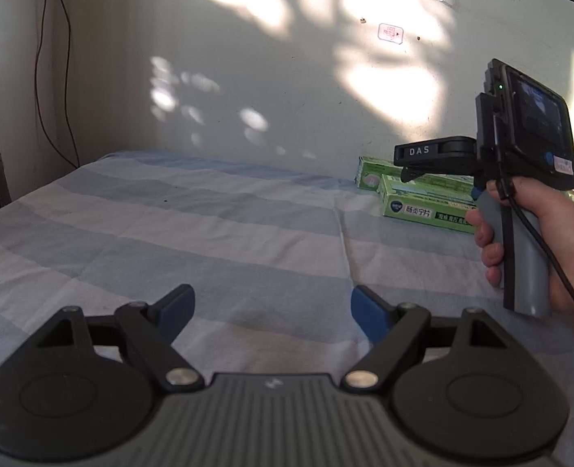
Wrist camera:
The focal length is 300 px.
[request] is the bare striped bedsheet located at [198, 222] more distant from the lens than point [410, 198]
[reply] No
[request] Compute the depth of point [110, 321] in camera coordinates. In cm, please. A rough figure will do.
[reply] 8 centimetres
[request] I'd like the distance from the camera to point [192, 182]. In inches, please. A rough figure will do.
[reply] 14 inches
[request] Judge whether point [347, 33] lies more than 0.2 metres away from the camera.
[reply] Yes
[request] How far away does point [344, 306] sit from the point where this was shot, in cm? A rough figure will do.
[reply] 19 centimetres
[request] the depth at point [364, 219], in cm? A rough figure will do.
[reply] 31 centimetres
